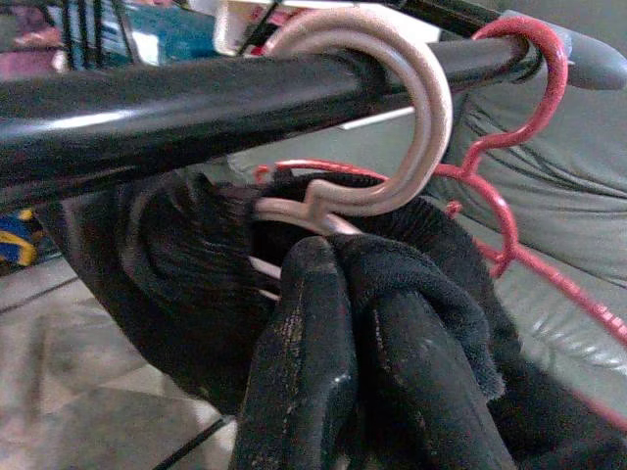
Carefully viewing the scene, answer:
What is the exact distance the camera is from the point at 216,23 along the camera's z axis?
855 millimetres

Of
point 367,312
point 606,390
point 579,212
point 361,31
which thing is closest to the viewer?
point 367,312

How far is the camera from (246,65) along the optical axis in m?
0.09

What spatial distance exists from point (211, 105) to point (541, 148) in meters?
0.88

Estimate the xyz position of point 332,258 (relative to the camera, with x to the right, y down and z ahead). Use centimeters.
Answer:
(0.3, 0.5, 7.8)

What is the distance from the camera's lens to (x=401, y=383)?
0.06m

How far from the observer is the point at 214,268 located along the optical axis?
114 mm

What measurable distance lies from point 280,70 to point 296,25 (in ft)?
0.04

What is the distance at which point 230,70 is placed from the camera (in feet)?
0.30

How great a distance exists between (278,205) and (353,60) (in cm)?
4.5

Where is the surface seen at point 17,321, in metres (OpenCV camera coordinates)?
(-0.715, 0.207, 0.949)

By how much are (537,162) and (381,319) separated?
0.89m

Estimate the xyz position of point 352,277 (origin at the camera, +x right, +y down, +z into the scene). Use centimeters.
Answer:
(0.6, 0.8, 7.2)

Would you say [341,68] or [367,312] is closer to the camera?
[367,312]

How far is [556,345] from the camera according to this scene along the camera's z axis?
59.7 cm

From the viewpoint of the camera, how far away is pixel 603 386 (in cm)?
54.0

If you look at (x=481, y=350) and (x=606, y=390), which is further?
(x=606, y=390)

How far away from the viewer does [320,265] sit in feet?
0.24

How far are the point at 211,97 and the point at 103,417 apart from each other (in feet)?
3.06

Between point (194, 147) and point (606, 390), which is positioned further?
point (606, 390)

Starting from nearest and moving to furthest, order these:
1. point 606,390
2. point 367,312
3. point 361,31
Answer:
point 367,312, point 361,31, point 606,390

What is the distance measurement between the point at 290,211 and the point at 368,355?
0.206ft

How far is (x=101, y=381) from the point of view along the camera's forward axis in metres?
0.87
